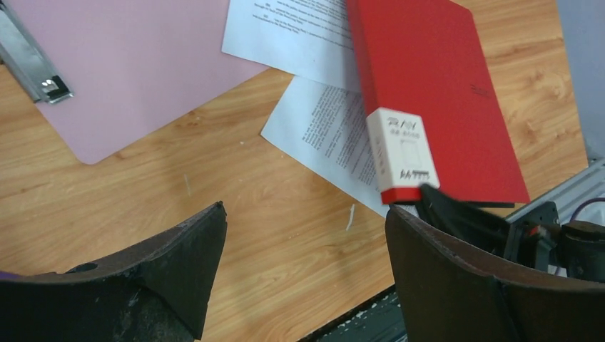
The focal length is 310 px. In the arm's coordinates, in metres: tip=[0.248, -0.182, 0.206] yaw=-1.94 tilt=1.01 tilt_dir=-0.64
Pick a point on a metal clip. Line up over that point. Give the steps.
Metal clip: pixel (28, 63)
Spot straight below the gripper: (233, 199)
Gap right in the image ≈ -0.176 m
Gap up in the image ≈ 0.113 m
Image right, in the arm's axes = (cos(yaw), sin(yaw)) = (cos(-1.94), sin(-1.94)) = (-0.361, -0.933)
Image up, in the arm's axes = (-sin(yaw), cos(yaw)) = (0.933, -0.361)
Move = gap right · image right + gap up · image up = -0.176 · (-0.361, -0.933) + 0.113 · (0.933, -0.361) = (0.169, 0.123) m
New position = tip + move = (0.248, -0.182) + (0.169, 0.123) = (0.417, -0.059) m
Distance to move = √(0.169² + 0.123²) = 0.209 m
Lined up before the move (within 0.02 m)? 0.209 ≥ 0.02, so no
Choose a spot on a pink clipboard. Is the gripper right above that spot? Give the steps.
Pink clipboard: pixel (141, 63)
Spot straight below the gripper: (233, 199)
Gap right in the image ≈ -0.092 m
Gap up in the image ≈ 0.130 m
Image right, in the arm's axes = (cos(yaw), sin(yaw)) = (cos(-1.94), sin(-1.94)) = (-0.361, -0.933)
Image up, in the arm's axes = (-sin(yaw), cos(yaw)) = (0.933, -0.361)
Move = gap right · image right + gap up · image up = -0.092 · (-0.361, -0.933) + 0.130 · (0.933, -0.361) = (0.155, 0.039) m
New position = tip + move = (0.248, -0.182) + (0.155, 0.039) = (0.403, -0.143) m
Distance to move = √(0.155² + 0.039²) = 0.160 m
Lined up (within 0.02 m)? 0.160 ≥ 0.02, so no
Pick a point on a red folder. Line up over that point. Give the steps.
Red folder: pixel (441, 146)
Spot straight below the gripper: (233, 199)
Gap right in the image ≈ 0.200 m
Gap up in the image ≈ 0.059 m
Image right, in the arm's axes = (cos(yaw), sin(yaw)) = (cos(-1.94), sin(-1.94)) = (-0.361, -0.933)
Image up, in the arm's axes = (-sin(yaw), cos(yaw)) = (0.933, -0.361)
Move = gap right · image right + gap up · image up = 0.200 · (-0.361, -0.933) + 0.059 · (0.933, -0.361) = (-0.017, -0.208) m
New position = tip + move = (0.248, -0.182) + (-0.017, -0.208) = (0.231, -0.390) m
Distance to move = √((-0.017)² + (-0.208)²) = 0.209 m
Lined up before the move (within 0.02 m)? 0.209 ≥ 0.02, so no
